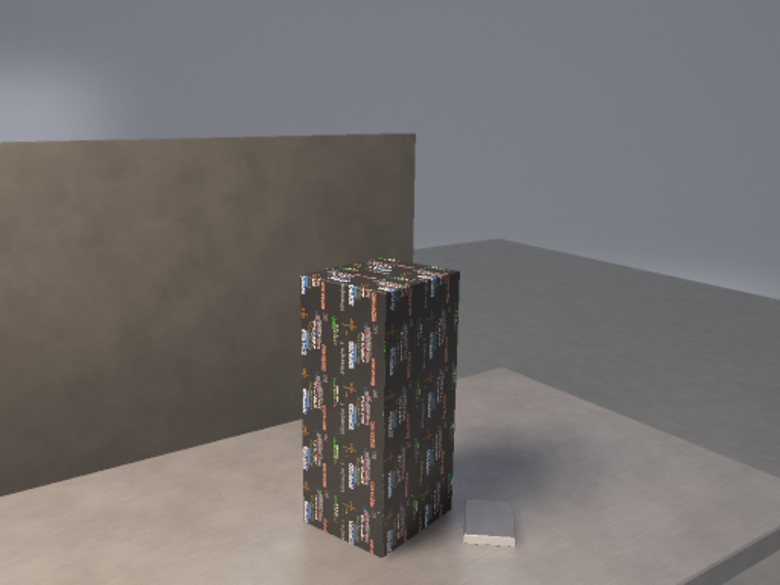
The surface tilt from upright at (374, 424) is 0°.
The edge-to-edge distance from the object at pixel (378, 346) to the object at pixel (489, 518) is 13 millimeters.
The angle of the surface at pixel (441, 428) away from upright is 0°.
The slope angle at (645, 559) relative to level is 0°.
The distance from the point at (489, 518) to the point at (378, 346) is 230 millimeters.
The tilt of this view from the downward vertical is 76°.
